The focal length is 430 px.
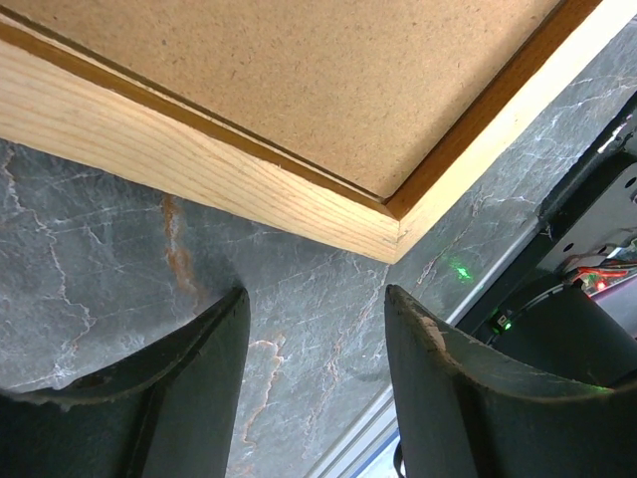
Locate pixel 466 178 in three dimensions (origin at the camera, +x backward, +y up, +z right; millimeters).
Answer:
(-122, 17, 42)

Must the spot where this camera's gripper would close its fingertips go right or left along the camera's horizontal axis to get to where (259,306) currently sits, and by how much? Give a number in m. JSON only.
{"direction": "left", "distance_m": 0.020}

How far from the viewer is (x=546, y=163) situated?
175 mm

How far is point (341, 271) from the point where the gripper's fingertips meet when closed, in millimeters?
20

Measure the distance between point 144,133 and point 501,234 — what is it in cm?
16.8

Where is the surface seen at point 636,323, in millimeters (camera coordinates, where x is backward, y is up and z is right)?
(-448, -89, 335)

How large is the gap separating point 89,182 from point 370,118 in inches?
2.69

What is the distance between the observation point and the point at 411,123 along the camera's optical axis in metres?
0.112

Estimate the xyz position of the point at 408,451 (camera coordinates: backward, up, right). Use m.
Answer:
(-0.107, -0.053, 0.023)

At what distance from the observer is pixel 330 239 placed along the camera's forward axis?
119mm

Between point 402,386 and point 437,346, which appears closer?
point 437,346

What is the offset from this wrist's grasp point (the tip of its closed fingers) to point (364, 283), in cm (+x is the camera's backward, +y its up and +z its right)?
(-2.8, 0.1, 2.1)

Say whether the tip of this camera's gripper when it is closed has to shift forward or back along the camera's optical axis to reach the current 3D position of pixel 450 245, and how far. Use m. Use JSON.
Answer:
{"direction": "forward", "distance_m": 0.037}

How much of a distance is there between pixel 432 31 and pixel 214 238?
0.079 m

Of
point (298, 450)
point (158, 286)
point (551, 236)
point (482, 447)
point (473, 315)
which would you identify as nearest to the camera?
point (482, 447)

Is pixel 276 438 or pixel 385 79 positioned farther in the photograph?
pixel 276 438

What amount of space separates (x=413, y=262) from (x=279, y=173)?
10.1 centimetres

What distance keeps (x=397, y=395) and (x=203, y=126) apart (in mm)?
89

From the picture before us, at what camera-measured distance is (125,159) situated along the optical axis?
82mm

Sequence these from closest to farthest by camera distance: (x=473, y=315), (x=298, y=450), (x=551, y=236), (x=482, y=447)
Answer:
(x=482, y=447)
(x=551, y=236)
(x=473, y=315)
(x=298, y=450)

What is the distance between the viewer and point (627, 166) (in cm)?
18.6

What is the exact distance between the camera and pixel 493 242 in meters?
0.201

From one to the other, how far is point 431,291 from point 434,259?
2.6 cm

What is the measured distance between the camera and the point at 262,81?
0.294 feet

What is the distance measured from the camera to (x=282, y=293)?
0.159 metres

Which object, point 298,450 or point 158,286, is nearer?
point 158,286

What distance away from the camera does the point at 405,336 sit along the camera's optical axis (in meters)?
0.109
